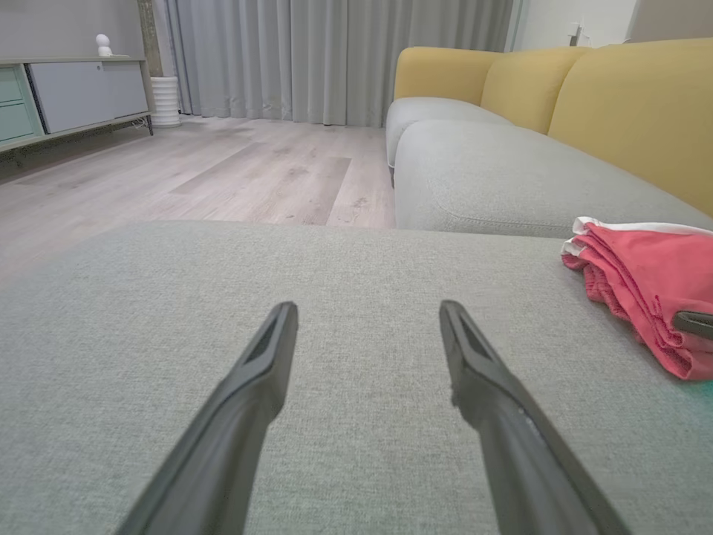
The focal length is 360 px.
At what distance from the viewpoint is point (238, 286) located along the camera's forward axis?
0.296m

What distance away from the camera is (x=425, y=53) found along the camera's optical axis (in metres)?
2.580

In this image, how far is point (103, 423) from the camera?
7.22 inches

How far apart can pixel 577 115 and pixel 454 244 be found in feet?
4.129

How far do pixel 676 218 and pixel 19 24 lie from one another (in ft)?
9.702

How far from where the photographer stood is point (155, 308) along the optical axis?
269 mm

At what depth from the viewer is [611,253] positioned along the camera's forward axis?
27.6 centimetres

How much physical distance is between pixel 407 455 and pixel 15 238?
5.027 feet

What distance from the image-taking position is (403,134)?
1.498 metres

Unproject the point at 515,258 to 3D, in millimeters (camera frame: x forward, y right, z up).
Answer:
(358, 158, 9)

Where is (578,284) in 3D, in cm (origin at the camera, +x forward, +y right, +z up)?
(30.8, 19.4, -1.5)

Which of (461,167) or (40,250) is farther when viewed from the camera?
(40,250)

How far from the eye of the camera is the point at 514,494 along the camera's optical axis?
61mm

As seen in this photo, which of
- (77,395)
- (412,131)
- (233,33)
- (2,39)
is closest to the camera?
(77,395)

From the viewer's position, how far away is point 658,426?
0.605 feet

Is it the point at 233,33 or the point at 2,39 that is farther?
the point at 233,33

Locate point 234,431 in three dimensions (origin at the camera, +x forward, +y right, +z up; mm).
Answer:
(66, -23, -30)

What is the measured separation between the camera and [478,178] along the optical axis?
71.4cm

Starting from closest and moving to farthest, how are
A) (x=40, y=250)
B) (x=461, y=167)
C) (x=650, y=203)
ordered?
1. (x=650, y=203)
2. (x=461, y=167)
3. (x=40, y=250)

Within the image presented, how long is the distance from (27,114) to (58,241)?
3.336 ft

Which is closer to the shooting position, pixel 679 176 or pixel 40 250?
pixel 679 176

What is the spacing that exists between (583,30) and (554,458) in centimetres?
252.7

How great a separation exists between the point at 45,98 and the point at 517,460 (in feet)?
8.140
